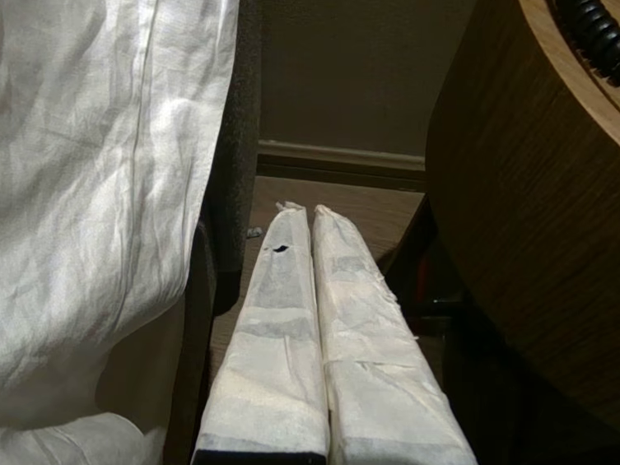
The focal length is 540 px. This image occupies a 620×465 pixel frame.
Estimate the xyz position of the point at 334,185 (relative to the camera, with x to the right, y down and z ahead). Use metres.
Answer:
(0.041, -0.080, 0.925)

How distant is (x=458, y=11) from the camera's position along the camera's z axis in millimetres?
634

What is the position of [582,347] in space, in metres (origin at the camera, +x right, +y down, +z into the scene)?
(0.139, 0.059, 0.284)

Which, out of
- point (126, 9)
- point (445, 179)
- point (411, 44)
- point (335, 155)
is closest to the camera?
point (126, 9)

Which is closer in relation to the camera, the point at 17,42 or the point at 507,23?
the point at 17,42

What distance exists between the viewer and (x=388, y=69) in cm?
71.6

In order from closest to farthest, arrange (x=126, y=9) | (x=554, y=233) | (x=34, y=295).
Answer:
(x=34, y=295) < (x=126, y=9) < (x=554, y=233)

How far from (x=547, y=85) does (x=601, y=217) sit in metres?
0.061

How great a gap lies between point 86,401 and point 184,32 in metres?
0.164

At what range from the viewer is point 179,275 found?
0.744 feet

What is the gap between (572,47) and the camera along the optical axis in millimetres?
248

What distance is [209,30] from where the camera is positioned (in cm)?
22.8

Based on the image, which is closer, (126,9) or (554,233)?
(126,9)

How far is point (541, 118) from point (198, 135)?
0.502 feet

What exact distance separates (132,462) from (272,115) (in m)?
0.641

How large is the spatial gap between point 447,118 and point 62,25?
0.790ft

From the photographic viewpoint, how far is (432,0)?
0.621 meters

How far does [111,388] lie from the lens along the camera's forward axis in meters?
0.264

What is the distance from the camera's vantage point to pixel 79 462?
0.611 feet

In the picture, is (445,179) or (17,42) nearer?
(17,42)

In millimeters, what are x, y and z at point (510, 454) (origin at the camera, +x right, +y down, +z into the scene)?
(266, 297, 727)

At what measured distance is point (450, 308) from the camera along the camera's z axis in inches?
31.31

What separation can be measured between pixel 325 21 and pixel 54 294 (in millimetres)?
563
